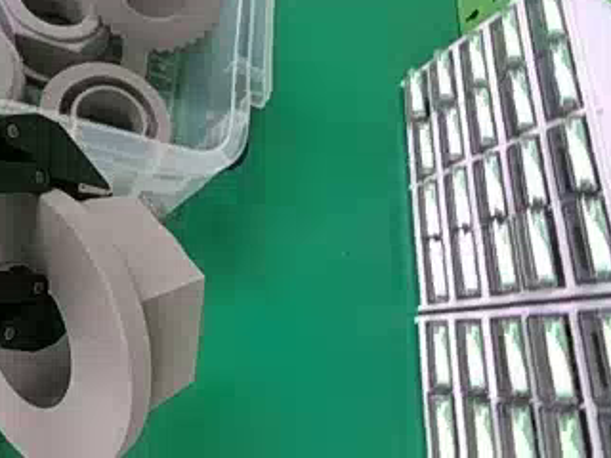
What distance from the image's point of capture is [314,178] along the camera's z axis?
48.3 centimetres

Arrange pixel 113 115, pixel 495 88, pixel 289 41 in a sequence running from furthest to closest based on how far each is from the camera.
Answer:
pixel 289 41 > pixel 495 88 > pixel 113 115

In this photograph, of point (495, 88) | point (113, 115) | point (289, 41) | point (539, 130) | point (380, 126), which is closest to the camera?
point (113, 115)

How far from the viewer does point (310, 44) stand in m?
0.537

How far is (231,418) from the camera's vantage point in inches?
14.26

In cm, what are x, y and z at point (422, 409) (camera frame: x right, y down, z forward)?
(13.5, 20.9, 48.5)

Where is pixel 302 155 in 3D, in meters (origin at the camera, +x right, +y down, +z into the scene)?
(-0.004, -0.086, 0.483)

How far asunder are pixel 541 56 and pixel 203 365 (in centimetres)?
45.3

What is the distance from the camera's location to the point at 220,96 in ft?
0.992

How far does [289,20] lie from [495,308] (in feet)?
1.382

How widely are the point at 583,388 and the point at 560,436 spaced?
4.4 cm

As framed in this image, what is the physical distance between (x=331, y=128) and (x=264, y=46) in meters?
0.217

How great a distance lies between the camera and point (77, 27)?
1.043ft

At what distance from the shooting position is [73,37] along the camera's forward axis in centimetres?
31.7

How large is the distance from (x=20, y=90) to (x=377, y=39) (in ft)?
1.587

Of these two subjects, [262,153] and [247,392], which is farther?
[262,153]

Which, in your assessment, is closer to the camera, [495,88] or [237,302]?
[237,302]

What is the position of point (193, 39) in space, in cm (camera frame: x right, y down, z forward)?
(-9.8, -16.7, 35.5)

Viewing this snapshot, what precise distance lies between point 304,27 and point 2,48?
361 millimetres

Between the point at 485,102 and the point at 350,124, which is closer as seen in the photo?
the point at 485,102

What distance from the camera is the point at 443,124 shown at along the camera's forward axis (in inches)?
20.92

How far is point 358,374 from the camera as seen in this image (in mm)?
448

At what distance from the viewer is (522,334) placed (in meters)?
0.399
